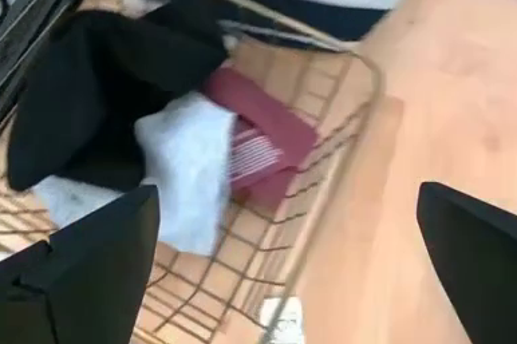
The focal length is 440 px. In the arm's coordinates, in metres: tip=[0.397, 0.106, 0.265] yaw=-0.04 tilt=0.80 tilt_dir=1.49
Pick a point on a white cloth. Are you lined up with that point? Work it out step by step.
White cloth: at (184, 133)
Where the gripper would land if it went straight down: (247, 288)
Offset right in the image ≈ -0.047 m
Offset up in the image ≈ 0.093 m
Image right, in the arm's axes = (cos(yaw), sin(yaw)) = (cos(-0.04), sin(-0.04)) = (0.999, -0.040)
Image up, in the arm's axes = (-sin(yaw), cos(yaw)) = (0.040, 0.999)
Move = offset right × image right + offset up × image up = -0.047 × (0.999, -0.040) + 0.093 × (0.040, 0.999) = (-0.043, 0.095) m
Target = tip + move = (0.397, 0.106) + (-0.043, 0.095) = (0.354, 0.201) m
Distance to move = √((-0.043)² + 0.095²) = 0.104 m
Lined up (within 0.02 m)? 0.104 ≥ 0.02, so no
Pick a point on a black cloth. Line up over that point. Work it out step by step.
Black cloth: at (118, 63)
Where the gripper would land if it went straight down: (247, 288)
Offset right in the image ≈ -0.092 m
Offset up in the image ≈ 0.134 m
Image right, in the arm's axes = (cos(yaw), sin(yaw)) = (cos(-0.04), sin(-0.04)) = (0.999, -0.040)
Image up, in the arm's axes = (-sin(yaw), cos(yaw)) = (0.040, 0.999)
Move = offset right × image right + offset up × image up = -0.092 × (0.999, -0.040) + 0.134 × (0.040, 0.999) = (-0.087, 0.138) m
Target = tip + move = (0.397, 0.106) + (-0.087, 0.138) = (0.310, 0.244) m
Distance to move = √((-0.087)² + 0.138²) = 0.163 m
Already lined up (within 0.02 m)? 0.163 ≥ 0.02, so no
